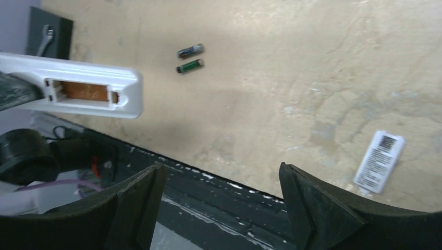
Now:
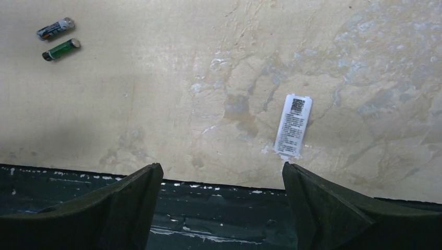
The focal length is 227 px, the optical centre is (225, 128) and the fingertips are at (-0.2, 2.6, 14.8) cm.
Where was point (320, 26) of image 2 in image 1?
[426, 70]
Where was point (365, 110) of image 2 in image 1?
out of view
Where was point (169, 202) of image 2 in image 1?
[241, 206]
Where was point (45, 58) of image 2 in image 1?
[177, 71]
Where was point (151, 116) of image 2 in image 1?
[244, 127]
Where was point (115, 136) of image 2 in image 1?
[211, 138]
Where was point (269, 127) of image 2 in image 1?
[352, 158]
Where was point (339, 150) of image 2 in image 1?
[431, 199]
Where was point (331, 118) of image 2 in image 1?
[425, 163]
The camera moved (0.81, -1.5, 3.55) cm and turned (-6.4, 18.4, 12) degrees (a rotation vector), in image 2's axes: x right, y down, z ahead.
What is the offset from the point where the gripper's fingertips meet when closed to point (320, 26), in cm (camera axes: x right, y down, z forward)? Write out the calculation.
Same point in image 1: (426, 70)
Lens distortion: small
Corrected for the turn = (426, 70) rotated by (6.4, -18.4, -12) degrees = (312, 27)
Shift in x = 312 - 320 = -8 px, too small to triangulate
Estimated depth ≈ 19.1 cm
Right of the camera ≈ 8.1 cm
Down from the camera ≈ -8.7 cm
Offset = (right, down, depth) - fingertips = (8.1, -8.7, 19.1) - (-0.2, 2.6, 14.8) = (8.3, -11.3, 4.3) cm
Would closing now pinch that exact spot? no
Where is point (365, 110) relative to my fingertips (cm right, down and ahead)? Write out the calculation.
Same point in image 1: out of view, so can't triangulate
Estimated depth ≈ 20.1 cm
Right of the camera = (x - centre x) × depth / focal length = (365 - 225) × 20.1 / 227 = 12.4 cm
Down from the camera = (y - centre y) × depth / focal length = (110 - 128) × 20.1 / 227 = -1.6 cm
Offset = (right, down, depth) - fingertips = (12.4, -1.6, 20.1) - (-0.2, 2.6, 14.8) = (12.6, -4.2, 5.3) cm
Would closing now pinch that exact spot? no
